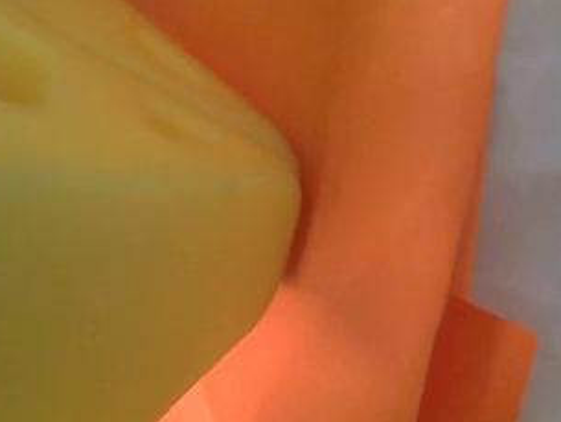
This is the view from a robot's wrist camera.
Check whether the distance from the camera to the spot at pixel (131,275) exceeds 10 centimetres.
no
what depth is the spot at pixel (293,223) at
~7.8 centimetres
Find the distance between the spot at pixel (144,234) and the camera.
~4.8 centimetres
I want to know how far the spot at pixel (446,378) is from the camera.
~7.6 centimetres
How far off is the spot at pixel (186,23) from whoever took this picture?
~8.3 centimetres
